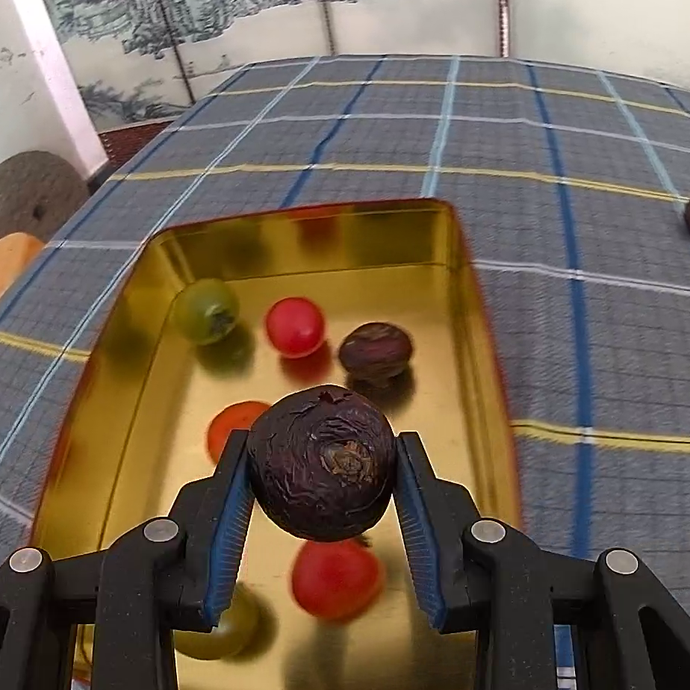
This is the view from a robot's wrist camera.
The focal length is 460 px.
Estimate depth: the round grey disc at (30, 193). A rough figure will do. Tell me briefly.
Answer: The distance between the lens and the round grey disc at (30, 193) is 1.28 m.
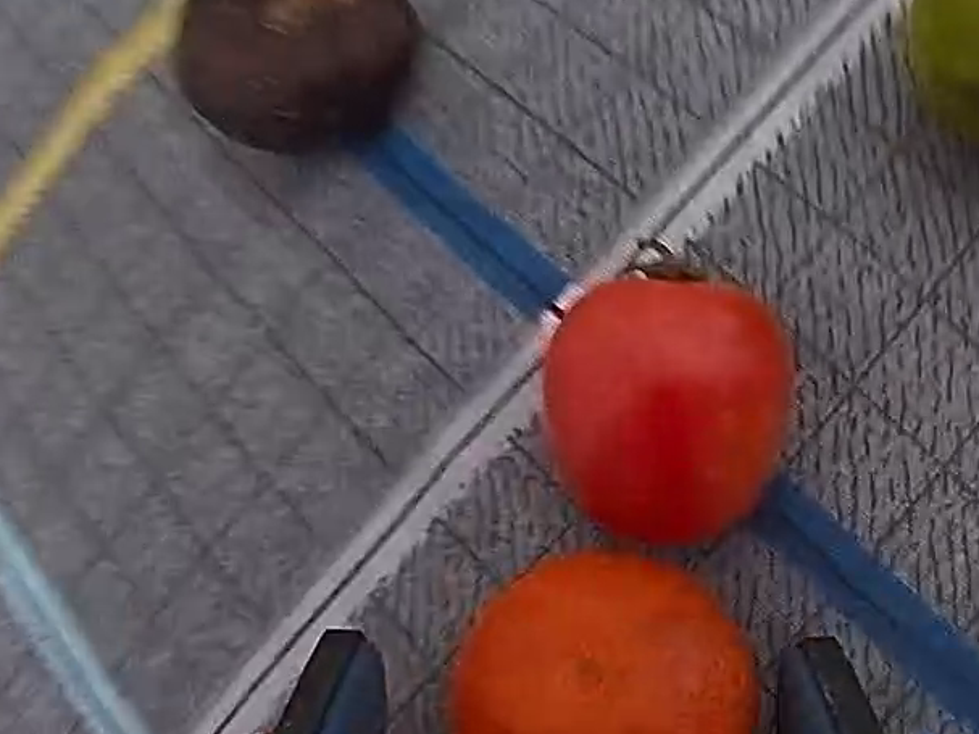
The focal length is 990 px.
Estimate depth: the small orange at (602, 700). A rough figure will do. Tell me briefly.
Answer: The distance between the lens and the small orange at (602, 700) is 0.11 m.
